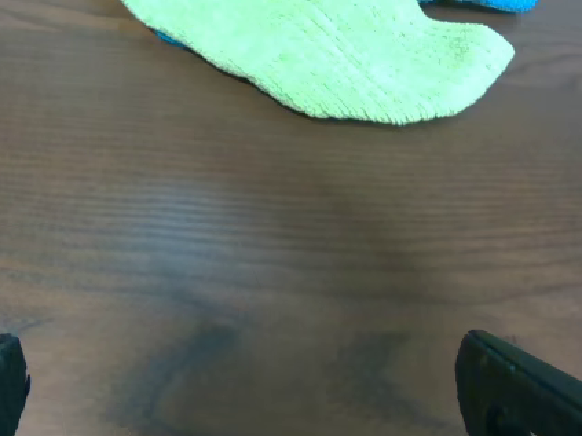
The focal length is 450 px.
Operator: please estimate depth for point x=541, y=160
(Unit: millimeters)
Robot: 303 mm
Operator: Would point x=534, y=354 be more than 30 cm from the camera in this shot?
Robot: No
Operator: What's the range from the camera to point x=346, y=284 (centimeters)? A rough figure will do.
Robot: 22 cm
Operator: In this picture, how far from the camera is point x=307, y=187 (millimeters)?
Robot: 245 mm
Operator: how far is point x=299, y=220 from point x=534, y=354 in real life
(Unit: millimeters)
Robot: 128 mm
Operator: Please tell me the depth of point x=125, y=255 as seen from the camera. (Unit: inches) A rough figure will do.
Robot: 8 in
